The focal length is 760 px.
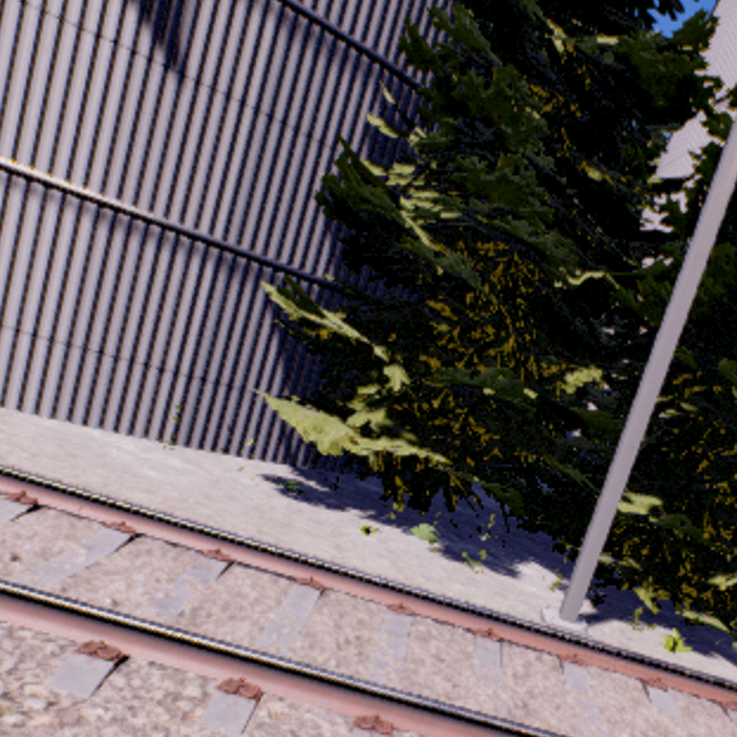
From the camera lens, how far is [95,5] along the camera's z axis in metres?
10.5

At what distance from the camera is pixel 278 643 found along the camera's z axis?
200 inches

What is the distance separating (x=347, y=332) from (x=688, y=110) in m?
5.58

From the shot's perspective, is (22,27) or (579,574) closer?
(579,574)

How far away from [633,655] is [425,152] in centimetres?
770

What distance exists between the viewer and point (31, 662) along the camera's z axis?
415 centimetres

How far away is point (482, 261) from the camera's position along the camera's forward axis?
34.3ft

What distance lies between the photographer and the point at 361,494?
1159 cm

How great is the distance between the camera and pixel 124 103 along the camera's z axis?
10.6 metres

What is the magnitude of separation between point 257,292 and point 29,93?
3220 millimetres

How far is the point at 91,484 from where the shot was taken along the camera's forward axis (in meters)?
8.25

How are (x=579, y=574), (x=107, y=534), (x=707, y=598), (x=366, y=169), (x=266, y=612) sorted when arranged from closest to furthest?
(x=266, y=612) → (x=107, y=534) → (x=579, y=574) → (x=707, y=598) → (x=366, y=169)

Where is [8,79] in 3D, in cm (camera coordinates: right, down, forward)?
(-390, -307, 1038)

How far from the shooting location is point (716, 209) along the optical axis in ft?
24.3

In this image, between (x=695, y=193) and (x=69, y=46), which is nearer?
(x=695, y=193)

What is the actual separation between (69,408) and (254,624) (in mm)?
6321

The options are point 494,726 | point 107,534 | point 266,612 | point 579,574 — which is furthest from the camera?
point 579,574

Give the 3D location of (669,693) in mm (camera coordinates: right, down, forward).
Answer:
(2572, 2780, 5814)

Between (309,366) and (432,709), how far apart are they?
26.9 feet

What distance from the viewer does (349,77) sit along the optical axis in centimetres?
1161

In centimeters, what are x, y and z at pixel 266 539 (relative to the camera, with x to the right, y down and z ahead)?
(-102, 180, 796)

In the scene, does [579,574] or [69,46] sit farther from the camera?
[69,46]

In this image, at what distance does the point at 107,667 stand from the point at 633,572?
6930mm
